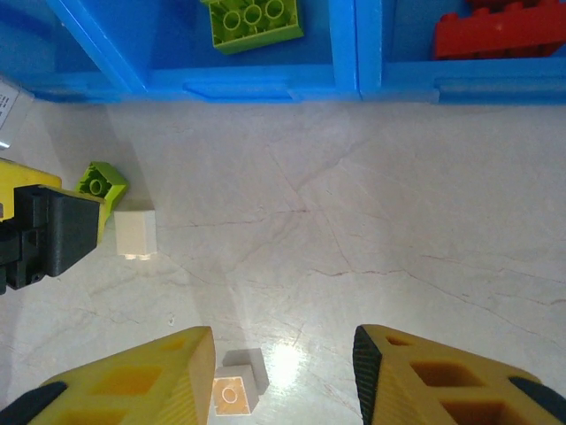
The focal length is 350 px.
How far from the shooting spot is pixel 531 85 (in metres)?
0.167

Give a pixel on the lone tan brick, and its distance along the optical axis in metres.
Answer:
[239, 385], 0.270 metres

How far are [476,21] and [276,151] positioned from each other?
14.7 centimetres

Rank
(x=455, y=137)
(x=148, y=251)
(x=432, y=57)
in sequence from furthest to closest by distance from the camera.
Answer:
(x=148, y=251) > (x=455, y=137) > (x=432, y=57)

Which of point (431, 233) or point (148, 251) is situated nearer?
point (431, 233)

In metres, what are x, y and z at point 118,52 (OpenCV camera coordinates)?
(-0.097, -0.097, 0.208)

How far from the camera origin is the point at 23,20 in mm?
304

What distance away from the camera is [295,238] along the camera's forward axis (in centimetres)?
26.8

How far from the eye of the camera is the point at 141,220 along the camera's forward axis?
0.295 metres

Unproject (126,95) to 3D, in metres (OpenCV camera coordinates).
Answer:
(-0.111, -0.086, 0.252)

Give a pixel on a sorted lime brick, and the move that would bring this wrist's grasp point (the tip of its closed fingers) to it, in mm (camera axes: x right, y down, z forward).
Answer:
(252, 22), offset (-20, -170, 150)

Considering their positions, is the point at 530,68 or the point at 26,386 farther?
the point at 26,386

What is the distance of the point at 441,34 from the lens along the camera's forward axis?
0.194 m

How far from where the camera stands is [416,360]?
0.229 ft

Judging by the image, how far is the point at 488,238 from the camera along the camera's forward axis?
0.744 feet

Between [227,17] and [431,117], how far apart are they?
6.23 inches

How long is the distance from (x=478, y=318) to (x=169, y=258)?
9.64 inches

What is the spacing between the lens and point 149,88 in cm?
23.3

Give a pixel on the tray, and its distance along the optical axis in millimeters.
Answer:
(264,83), 210 millimeters

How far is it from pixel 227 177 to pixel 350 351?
0.166m
